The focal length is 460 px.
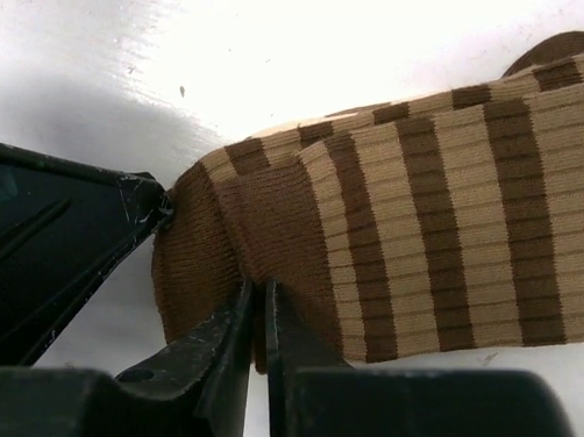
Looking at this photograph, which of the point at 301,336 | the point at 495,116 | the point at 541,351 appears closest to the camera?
the point at 301,336

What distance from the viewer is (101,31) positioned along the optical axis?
173mm

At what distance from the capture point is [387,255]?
0.141 metres

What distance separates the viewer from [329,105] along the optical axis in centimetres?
16.5

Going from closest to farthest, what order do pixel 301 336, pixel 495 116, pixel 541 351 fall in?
pixel 301 336 → pixel 495 116 → pixel 541 351

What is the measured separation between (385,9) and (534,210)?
8.5 cm

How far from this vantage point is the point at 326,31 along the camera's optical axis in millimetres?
165

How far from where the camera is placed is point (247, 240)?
14.6cm

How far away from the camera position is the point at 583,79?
0.441 ft

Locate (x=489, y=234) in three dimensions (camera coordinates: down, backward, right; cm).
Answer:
(0.5, -13.6, 5.8)

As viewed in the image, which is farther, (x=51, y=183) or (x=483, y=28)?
(x=483, y=28)

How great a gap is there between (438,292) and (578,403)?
111mm

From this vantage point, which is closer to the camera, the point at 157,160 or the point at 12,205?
the point at 12,205

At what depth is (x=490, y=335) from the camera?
0.140 m

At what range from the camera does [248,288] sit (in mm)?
139

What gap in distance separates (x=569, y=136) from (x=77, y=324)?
0.180 m

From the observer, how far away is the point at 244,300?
0.427 ft

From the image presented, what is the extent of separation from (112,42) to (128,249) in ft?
0.287

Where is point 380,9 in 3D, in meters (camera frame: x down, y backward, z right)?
(-0.073, -0.163, 0.031)

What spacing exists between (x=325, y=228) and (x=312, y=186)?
0.013m

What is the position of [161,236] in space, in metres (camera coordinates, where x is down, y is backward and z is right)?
(0.006, -0.158, -0.046)

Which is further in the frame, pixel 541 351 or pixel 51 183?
pixel 541 351
